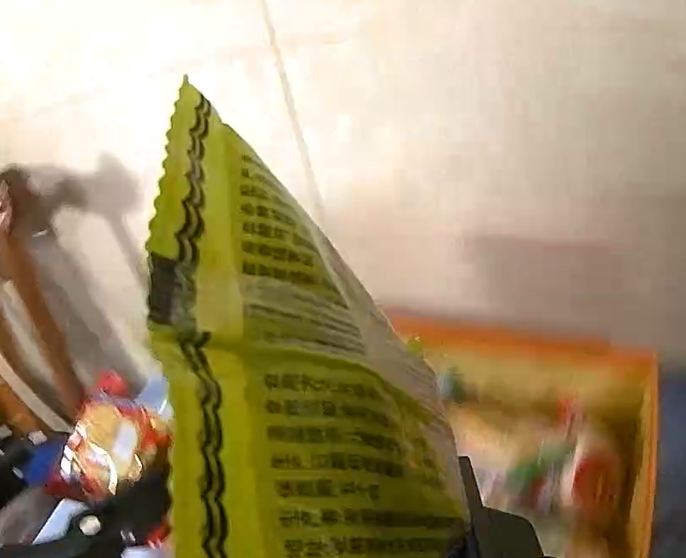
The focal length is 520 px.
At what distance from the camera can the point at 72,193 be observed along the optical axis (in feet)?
2.01

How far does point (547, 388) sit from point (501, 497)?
11.0 cm

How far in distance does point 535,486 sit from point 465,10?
0.30 m

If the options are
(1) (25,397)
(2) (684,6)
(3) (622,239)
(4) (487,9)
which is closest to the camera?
(2) (684,6)

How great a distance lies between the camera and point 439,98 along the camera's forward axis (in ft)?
1.13

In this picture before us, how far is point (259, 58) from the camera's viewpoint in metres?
0.38

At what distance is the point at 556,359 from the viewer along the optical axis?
353 millimetres

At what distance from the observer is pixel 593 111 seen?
0.974 feet

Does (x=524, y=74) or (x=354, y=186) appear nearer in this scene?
(x=524, y=74)

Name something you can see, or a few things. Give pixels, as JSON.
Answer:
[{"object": "yellow-green snack bag", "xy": [300, 441]}]

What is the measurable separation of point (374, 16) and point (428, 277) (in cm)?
22.3

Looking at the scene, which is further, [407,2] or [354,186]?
[354,186]

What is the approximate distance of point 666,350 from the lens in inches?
14.66

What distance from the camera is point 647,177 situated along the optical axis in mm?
303

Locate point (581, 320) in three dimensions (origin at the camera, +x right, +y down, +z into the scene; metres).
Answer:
(0.194, 0.031, 0.397)

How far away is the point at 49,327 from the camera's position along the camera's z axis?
53.3 centimetres

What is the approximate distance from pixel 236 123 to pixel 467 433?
0.31 metres

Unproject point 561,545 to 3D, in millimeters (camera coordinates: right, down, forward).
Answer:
(126, 155, 259)
